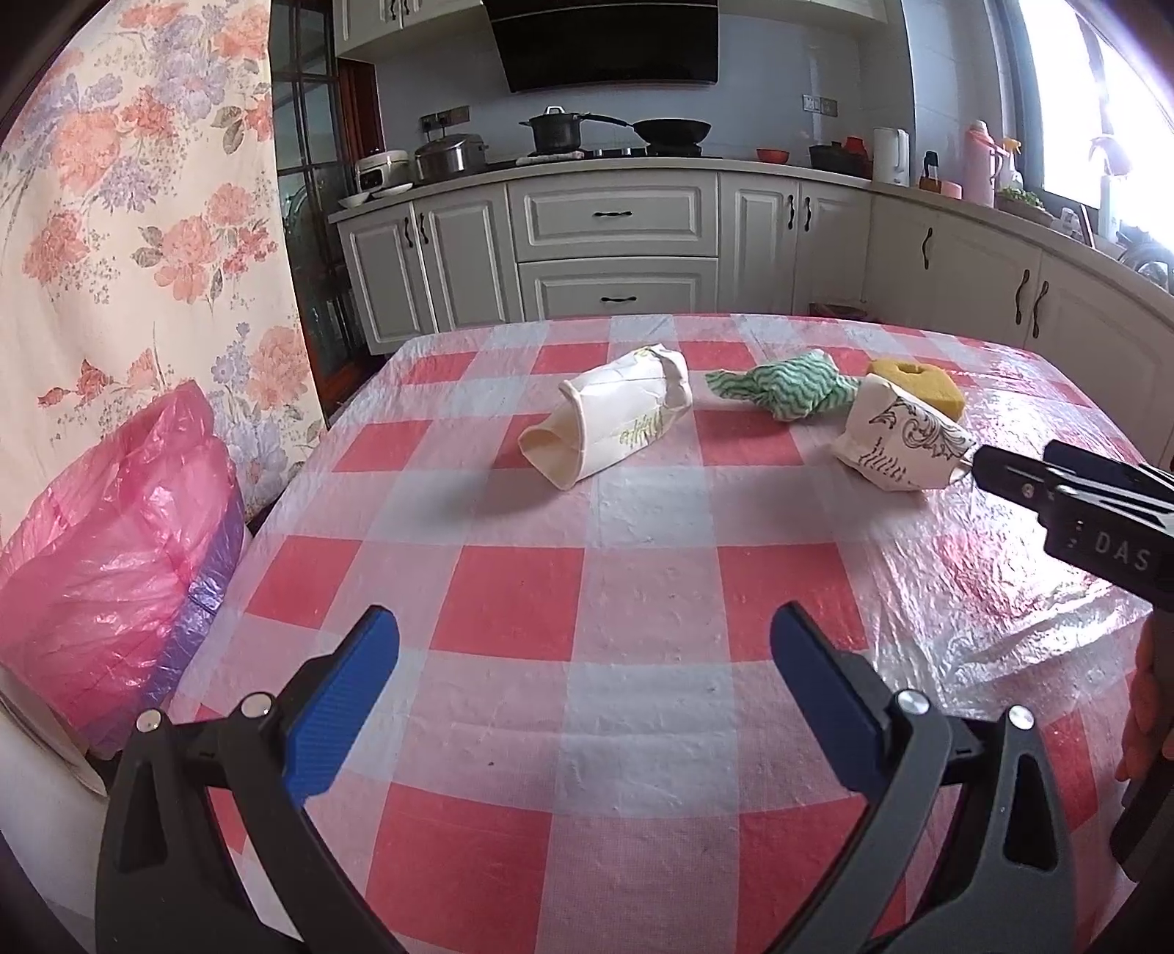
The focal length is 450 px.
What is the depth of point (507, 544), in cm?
20.2
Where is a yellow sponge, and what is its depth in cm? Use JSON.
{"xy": [927, 382], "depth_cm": 22.8}
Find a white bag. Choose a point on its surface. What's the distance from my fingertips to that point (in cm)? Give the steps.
Where the fingertips would meet: pixel (584, 601), depth ~ 13.1 cm
White bag: pixel (621, 405), depth ~ 21.8 cm
Forward = object depth - fingertip depth = 21.8 - 13.1 = 8.7 cm
Right of the fingertips ~ 1.8 cm
Down from the fingertips ~ -7.3 cm
Straight-line distance = sqrt(forward**2 + right**2 + down**2) = sqrt(8.7**2 + 1.8**2 + (-7.3)**2) = 11.5 cm
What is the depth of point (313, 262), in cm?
157.5
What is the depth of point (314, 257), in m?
1.574
